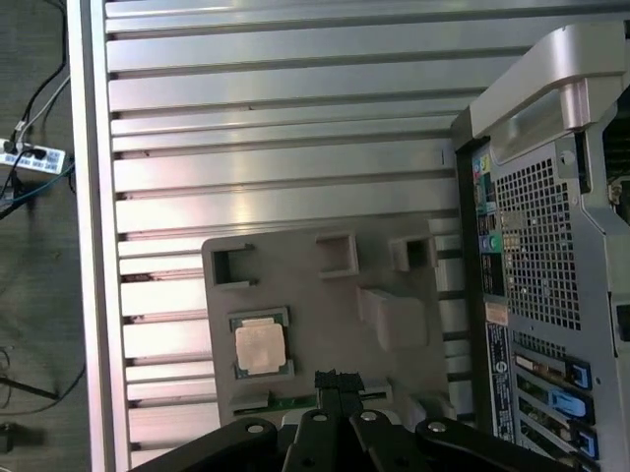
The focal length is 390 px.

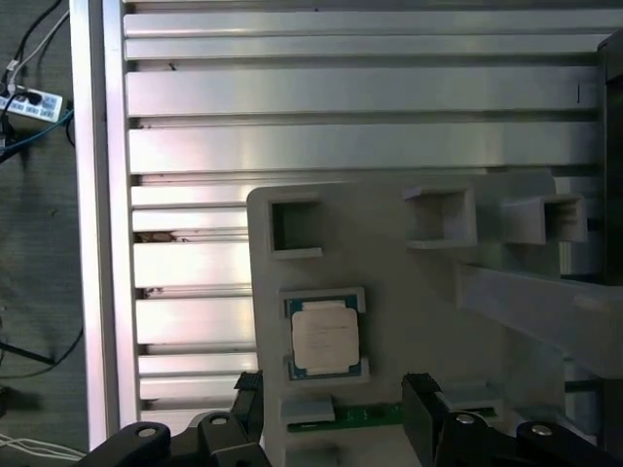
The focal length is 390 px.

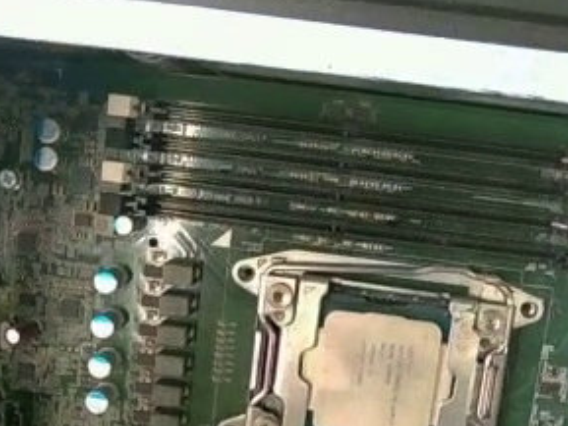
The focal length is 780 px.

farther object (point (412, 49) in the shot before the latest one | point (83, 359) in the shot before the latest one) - point (83, 359) in the shot before the latest one
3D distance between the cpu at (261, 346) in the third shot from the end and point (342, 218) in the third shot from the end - 6 inches
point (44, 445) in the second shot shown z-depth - 44 inches
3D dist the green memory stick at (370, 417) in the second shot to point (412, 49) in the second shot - 10 inches
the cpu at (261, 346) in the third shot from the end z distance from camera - 14 inches
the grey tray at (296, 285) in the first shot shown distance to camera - 14 inches
